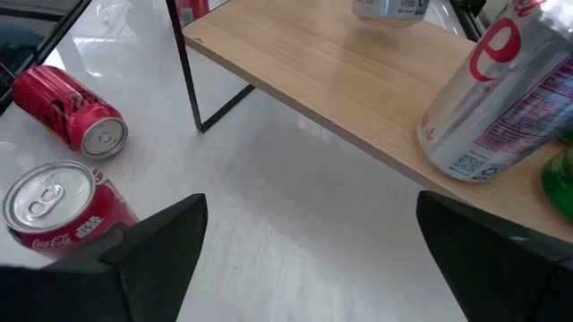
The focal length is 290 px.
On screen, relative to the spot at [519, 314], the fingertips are higher.
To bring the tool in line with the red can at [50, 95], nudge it left.
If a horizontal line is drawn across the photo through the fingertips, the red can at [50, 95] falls above it.
